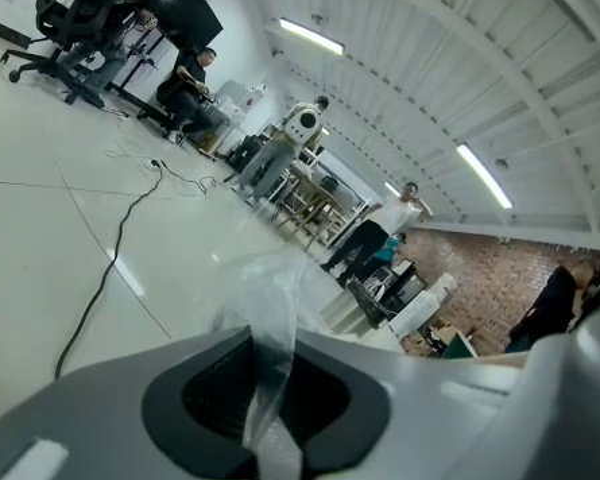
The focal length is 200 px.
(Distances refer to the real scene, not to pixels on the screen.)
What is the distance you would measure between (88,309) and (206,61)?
9.576 ft

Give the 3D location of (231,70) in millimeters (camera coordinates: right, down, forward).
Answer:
(-1185, -3241, 3007)

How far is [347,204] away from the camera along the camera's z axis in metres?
2.339

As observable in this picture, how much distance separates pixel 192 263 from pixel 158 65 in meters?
3.065

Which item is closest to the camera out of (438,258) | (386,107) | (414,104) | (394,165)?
(414,104)

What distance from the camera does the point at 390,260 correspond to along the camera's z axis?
4.487 m

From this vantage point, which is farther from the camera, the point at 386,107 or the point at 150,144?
the point at 386,107

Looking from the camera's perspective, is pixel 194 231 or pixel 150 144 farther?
pixel 150 144

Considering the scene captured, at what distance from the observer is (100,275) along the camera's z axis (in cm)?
30.8

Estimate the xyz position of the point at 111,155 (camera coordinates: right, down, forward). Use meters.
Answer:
(-0.867, -0.397, 0.655)

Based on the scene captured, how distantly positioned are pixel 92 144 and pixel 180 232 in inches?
24.64

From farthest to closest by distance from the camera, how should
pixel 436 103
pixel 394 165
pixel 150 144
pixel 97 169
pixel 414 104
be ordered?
pixel 394 165
pixel 414 104
pixel 436 103
pixel 150 144
pixel 97 169

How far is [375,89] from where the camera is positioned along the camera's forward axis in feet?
9.982

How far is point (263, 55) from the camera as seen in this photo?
11.011 feet

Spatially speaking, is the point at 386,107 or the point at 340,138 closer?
the point at 386,107

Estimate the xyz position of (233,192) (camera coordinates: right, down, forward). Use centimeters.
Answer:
(-74.8, -55.3, 220.1)

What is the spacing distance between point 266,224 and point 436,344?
2509mm

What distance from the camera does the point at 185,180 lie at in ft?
4.078

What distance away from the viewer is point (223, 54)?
101.83 inches

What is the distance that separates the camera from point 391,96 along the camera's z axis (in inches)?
115.39

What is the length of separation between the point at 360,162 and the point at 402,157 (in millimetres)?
1294

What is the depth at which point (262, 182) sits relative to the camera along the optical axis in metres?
2.444

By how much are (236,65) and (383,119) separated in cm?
306.1
